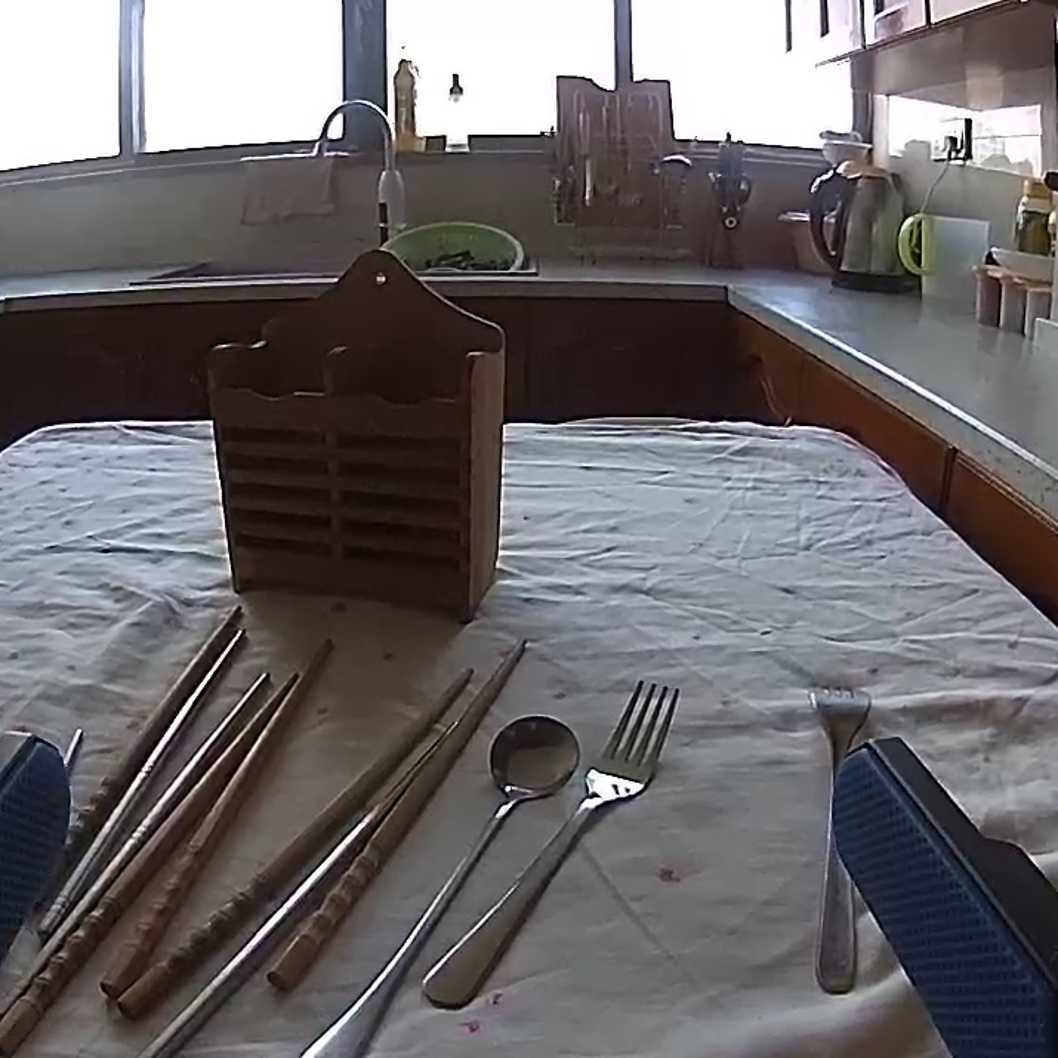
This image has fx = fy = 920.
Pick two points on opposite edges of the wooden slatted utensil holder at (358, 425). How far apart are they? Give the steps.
True span ≈ 18.8 cm
Edges: (348, 594), (360, 258)
Span in the image = √((360 − 348)² + (594 − 258)²) = 336 px
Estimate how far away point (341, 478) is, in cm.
47.3
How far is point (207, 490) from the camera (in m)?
0.672
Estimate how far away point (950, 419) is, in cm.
68.5
